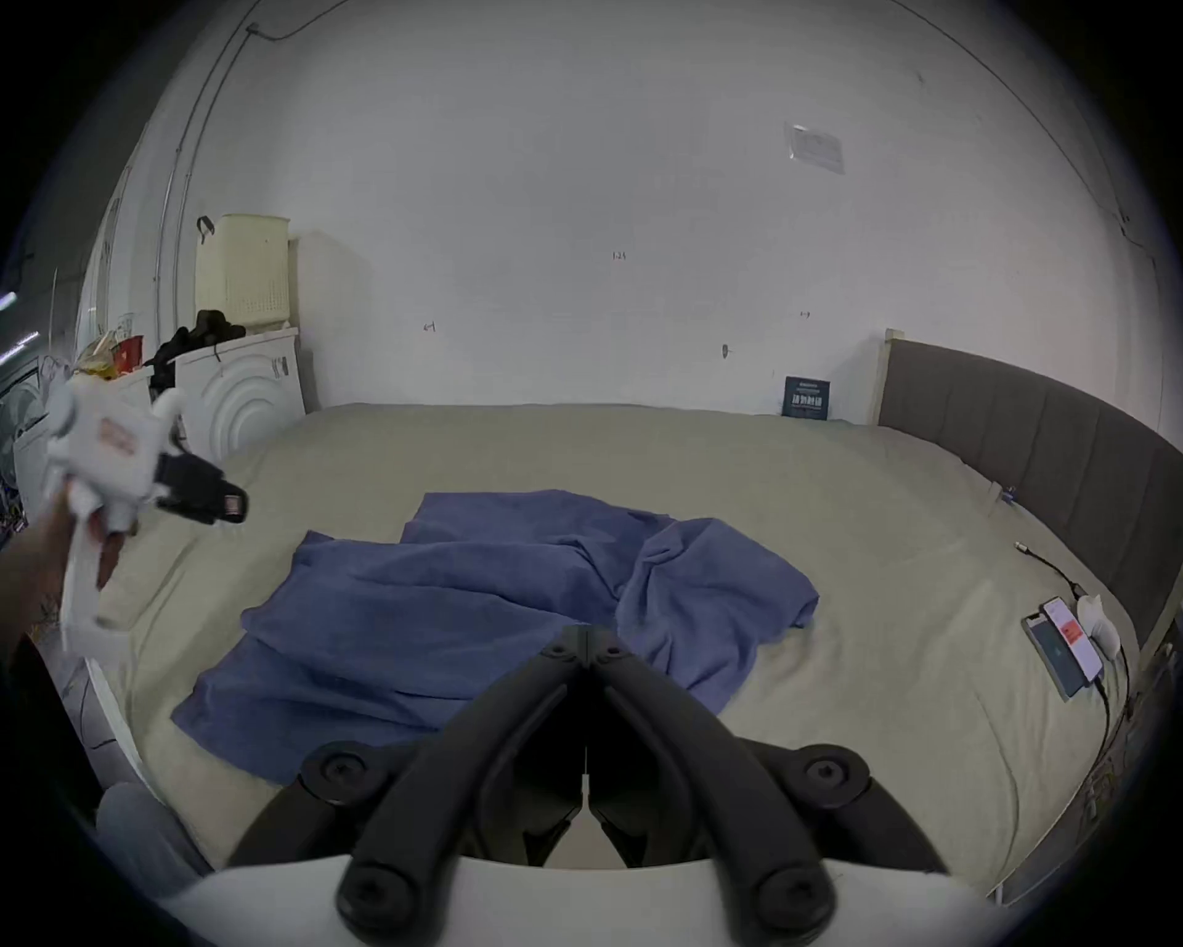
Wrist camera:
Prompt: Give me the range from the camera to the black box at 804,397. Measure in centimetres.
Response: 101.5 cm

